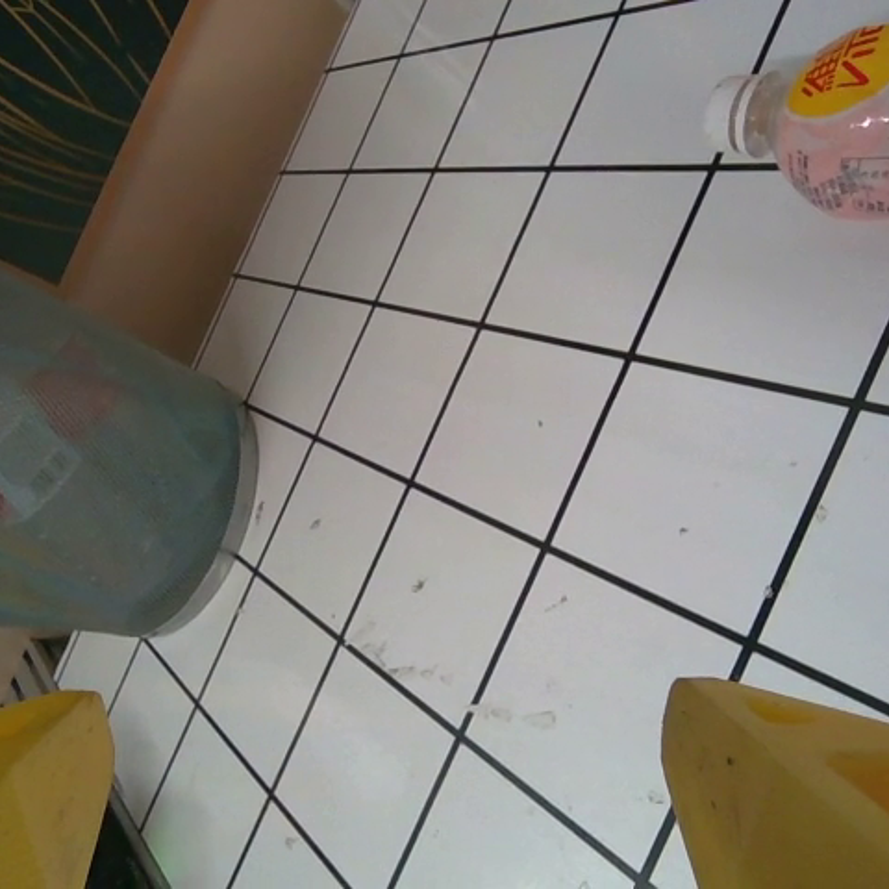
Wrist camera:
The axial distance from the jaws to the pink-labelled bottle at x=858, y=128 is 20.2 cm.
Before approaching the pink-labelled bottle at x=858, y=128, the arm must first move 16.5 cm to the right and 6.1 cm up.
Moving straight along its axis, the tool tip reaches the level of the white cap at x=734, y=91 after 26.3 cm.
Relative to where the gripper currently aims, the white cap at x=734, y=91 lies 14.7 cm to the right and 7.2 cm up.
